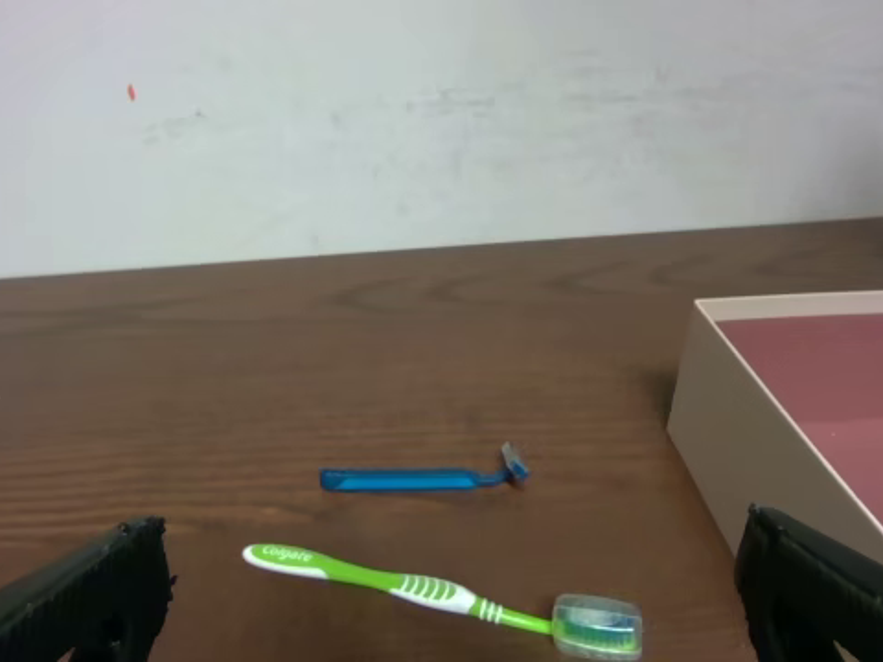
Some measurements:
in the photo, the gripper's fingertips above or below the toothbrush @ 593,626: above
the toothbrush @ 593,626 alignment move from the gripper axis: 6.4 cm to the right; 14.6 cm down
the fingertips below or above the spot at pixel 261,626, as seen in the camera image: above
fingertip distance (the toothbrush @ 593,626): 18.7 cm
